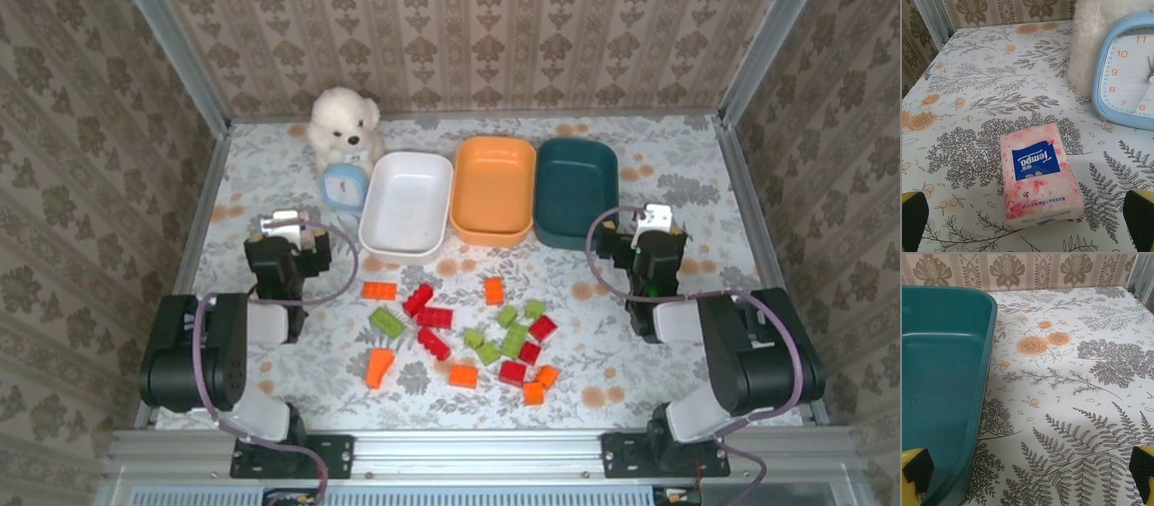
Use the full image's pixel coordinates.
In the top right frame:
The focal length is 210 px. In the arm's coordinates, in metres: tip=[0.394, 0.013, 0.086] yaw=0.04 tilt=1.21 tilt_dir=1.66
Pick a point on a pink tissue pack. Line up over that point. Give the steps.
Pink tissue pack: at (1038, 176)
Where the gripper would land: (1038, 241)
Offset right in the picture ~ 0.004 m
Offset up in the picture ~ 0.035 m
Picture right, in the arm's axes = (cos(yaw), sin(yaw)) = (cos(0.04), sin(0.04)) = (0.999, 0.040)
Picture up, in the arm's axes = (-sin(yaw), cos(yaw)) = (-0.040, 0.999)
Move = offset right * picture right + offset up * picture up = 0.004 * (0.999, 0.040) + 0.035 * (-0.040, 0.999) = (0.003, 0.035) m
New position = tip + move = (0.394, 0.013) + (0.003, 0.035) = (0.397, 0.048) m
Distance to move = sqrt(0.003**2 + 0.035**2) = 0.035 m
Lined up before the move (within 0.02 m)? 0.035 >= 0.02, so no
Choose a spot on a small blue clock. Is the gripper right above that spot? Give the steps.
Small blue clock: at (1145, 73)
Where the gripper would land: (1038, 241)
Offset right in the picture ~ 0.097 m
Offset up in the picture ~ 0.103 m
Picture right, in the arm's axes = (cos(yaw), sin(yaw)) = (cos(0.04), sin(0.04)) = (0.999, 0.040)
Picture up, in the arm's axes = (-sin(yaw), cos(yaw)) = (-0.040, 0.999)
Move = offset right * picture right + offset up * picture up = 0.097 * (0.999, 0.040) + 0.103 * (-0.040, 0.999) = (0.093, 0.107) m
New position = tip + move = (0.394, 0.013) + (0.093, 0.107) = (0.487, 0.120) m
Distance to move = sqrt(0.093**2 + 0.107**2) = 0.142 m
Lined up (within 0.02 m)? 0.142 >= 0.02, so no
